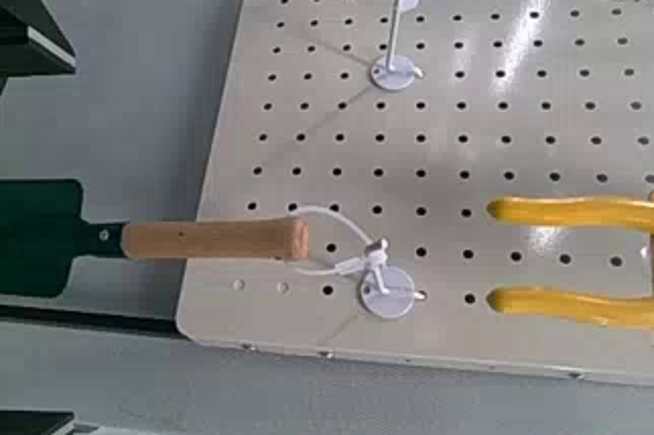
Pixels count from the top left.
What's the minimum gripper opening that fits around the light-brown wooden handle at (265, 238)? Roughly 16 mm.
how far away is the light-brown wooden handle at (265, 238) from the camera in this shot I'd say 191 mm.
